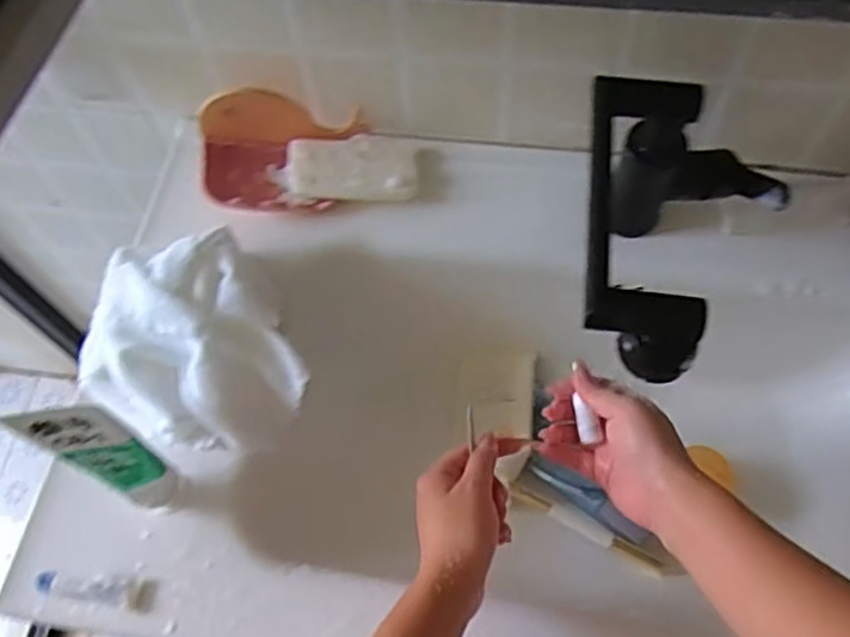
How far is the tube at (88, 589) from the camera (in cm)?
53.7
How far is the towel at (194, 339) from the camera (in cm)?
60.4
